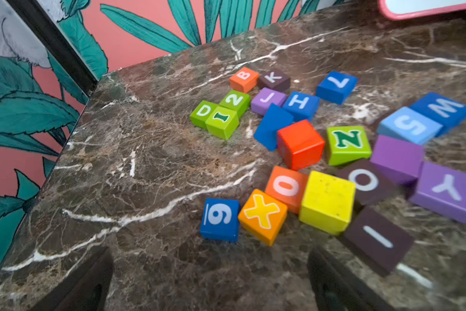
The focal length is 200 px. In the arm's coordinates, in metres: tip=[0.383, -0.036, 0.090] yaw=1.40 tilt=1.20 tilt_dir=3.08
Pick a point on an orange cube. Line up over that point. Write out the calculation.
Orange cube: pixel (300, 142)
Where the gripper would land: (237, 282)
Gap right in the image ~ 0.069 m
Gap up in the image ~ 0.088 m
Image right, in the arm's axes = (cos(yaw), sin(yaw)) = (cos(1.40), sin(1.40)) = (0.170, 0.985)
Image up, in the arm's axes = (-sin(yaw), cos(yaw)) = (-0.985, 0.170)
Move = gap right * image right + gap up * image up = 0.069 * (0.170, 0.985) + 0.088 * (-0.985, 0.170) = (-0.075, 0.083) m
Target = tip + move = (0.383, -0.036) + (-0.075, 0.083) = (0.308, 0.047) m
Length of the move = sqrt((-0.075)**2 + 0.083**2) = 0.112 m
Lined up to begin with (within 0.02 m)? 0.112 >= 0.02, so no
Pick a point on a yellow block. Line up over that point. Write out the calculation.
Yellow block: pixel (326, 208)
Where the gripper would land: (237, 282)
Gap right in the image ~ 0.070 m
Gap up in the image ~ 0.033 m
Image right, in the arm's axes = (cos(yaw), sin(yaw)) = (cos(1.40), sin(1.40)) = (0.170, 0.985)
Image up, in the arm's axes = (-sin(yaw), cos(yaw)) = (-0.985, 0.170)
Move = gap right * image right + gap up * image up = 0.070 * (0.170, 0.985) + 0.033 * (-0.985, 0.170) = (-0.021, 0.075) m
Target = tip + move = (0.383, -0.036) + (-0.021, 0.075) = (0.362, 0.039) m
Length of the move = sqrt((-0.021)**2 + 0.075**2) = 0.078 m
Lined up to begin with (within 0.02 m)? 0.078 >= 0.02, so no
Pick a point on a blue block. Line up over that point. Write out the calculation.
Blue block: pixel (336, 87)
Where the gripper would land: (237, 282)
Gap right in the image ~ 0.127 m
Gap up in the image ~ 0.160 m
Image right, in the arm's axes = (cos(yaw), sin(yaw)) = (cos(1.40), sin(1.40)) = (0.170, 0.985)
Image up, in the arm's axes = (-sin(yaw), cos(yaw)) = (-0.985, 0.170)
Move = gap right * image right + gap up * image up = 0.127 * (0.170, 0.985) + 0.160 * (-0.985, 0.170) = (-0.136, 0.152) m
Target = tip + move = (0.383, -0.036) + (-0.136, 0.152) = (0.247, 0.116) m
Length of the move = sqrt((-0.136)**2 + 0.152**2) = 0.204 m
Lined up to begin with (within 0.02 m)? 0.204 >= 0.02, so no
